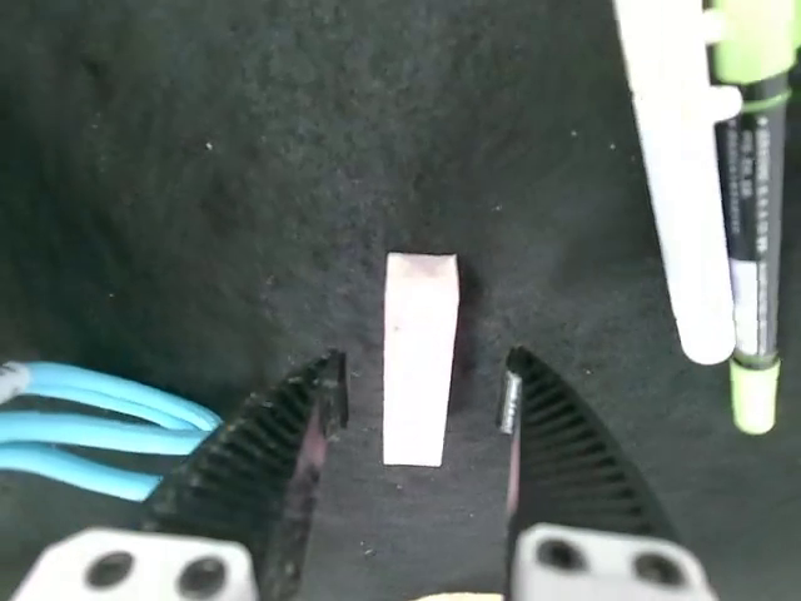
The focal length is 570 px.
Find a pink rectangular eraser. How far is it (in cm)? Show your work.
Position in the image: (418, 357)
Endpoints: (383, 359), (452, 360)
Size in the image = √((452 - 383)² + (360 - 359)²) = 69 px
Actual size ≈ 1.6 cm
Distance = focal length · actual size / size in the image = 570 · 1.6 / 69 = 13.2 cm
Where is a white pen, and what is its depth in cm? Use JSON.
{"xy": [676, 175], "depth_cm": 10.8}
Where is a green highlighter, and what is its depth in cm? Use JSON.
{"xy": [751, 214], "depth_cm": 11.2}
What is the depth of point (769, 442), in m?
0.166
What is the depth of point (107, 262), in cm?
13.6
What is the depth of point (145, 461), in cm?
18.2
